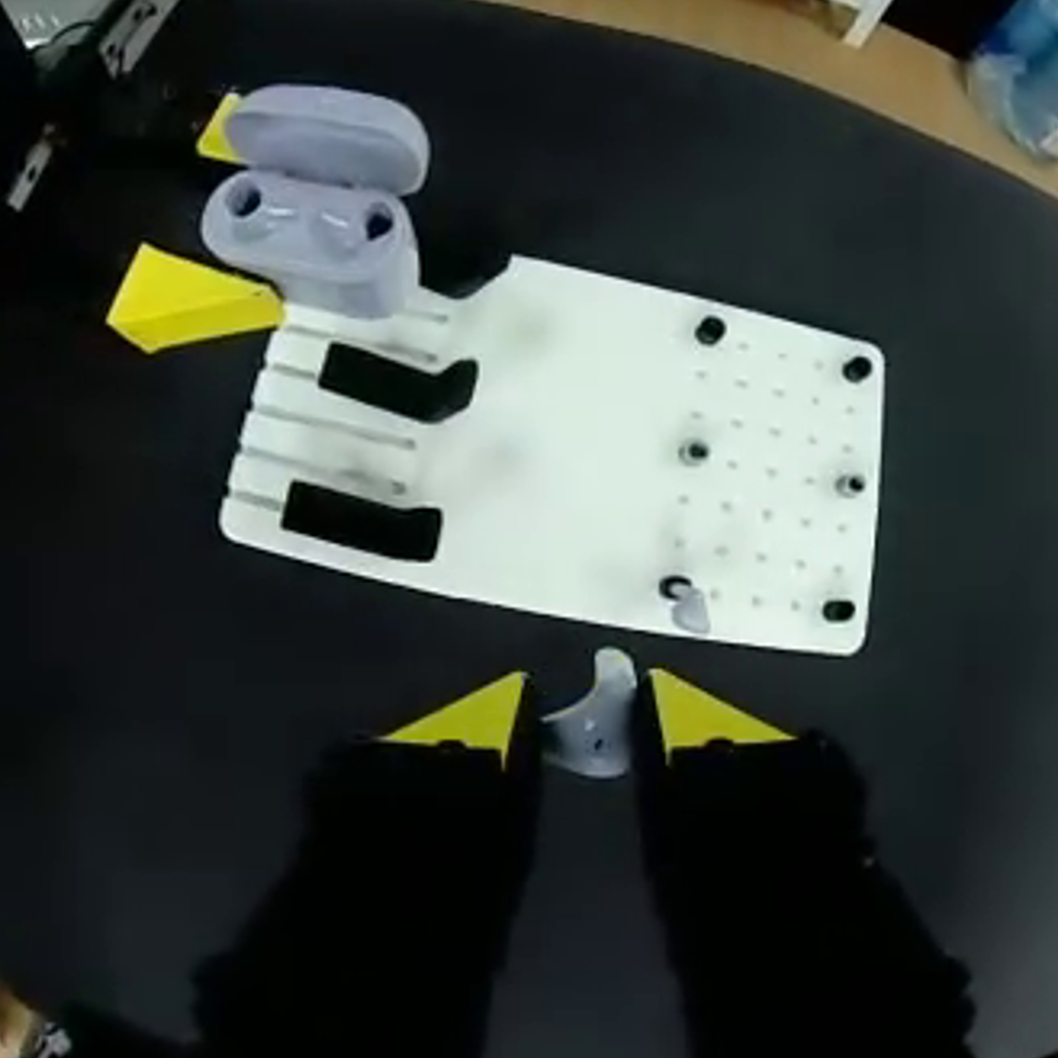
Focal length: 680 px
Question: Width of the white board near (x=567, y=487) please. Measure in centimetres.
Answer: 15.7 cm

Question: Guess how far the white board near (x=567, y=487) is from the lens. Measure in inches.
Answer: 11.5 in

